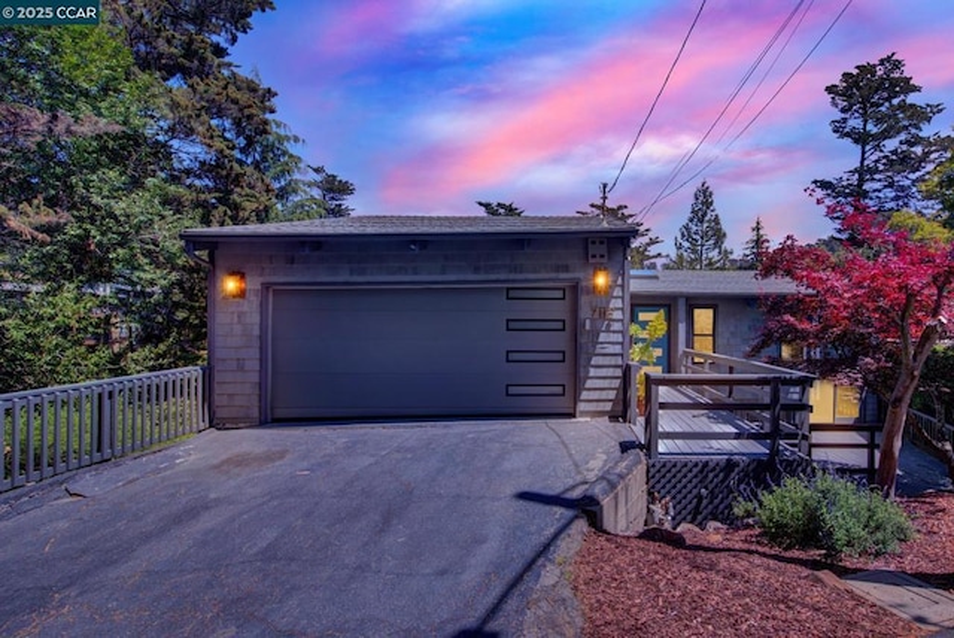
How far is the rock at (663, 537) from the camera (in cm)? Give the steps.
Opposite edges: (641, 532), (687, 544)
Physical span ≈ 36.7 cm
Apparent span = √((687 − 641)² + (544 − 532)²) = 48 px
Focal length ≈ 500 px
Depth = focal length × physical span ÷ apparent span = 500 × 36.7 ÷ 48 = 382.3 cm
